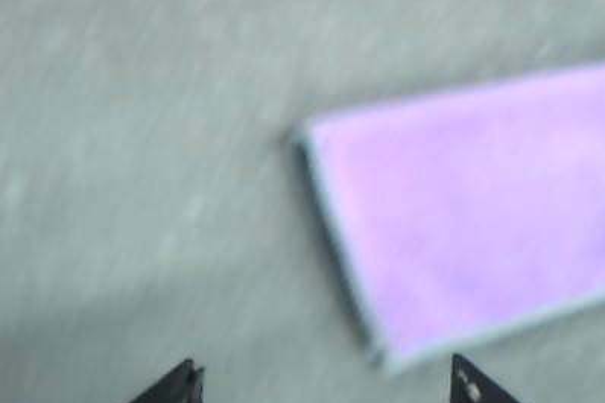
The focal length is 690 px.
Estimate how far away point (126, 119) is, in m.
0.331
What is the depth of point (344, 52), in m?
0.375
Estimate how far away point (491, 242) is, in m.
0.340
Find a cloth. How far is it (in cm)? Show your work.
Location: (525, 201)
Opposite edges: (488, 84), (564, 312)
Apparent span = sqrt((564 - 488)^2 + (312 - 84)^2) = 240 px
Physical span: about 12.6 cm
Distance from the camera = focal length * physical span / apparent span = 690 * 12.6 / 240 = 36.2 cm
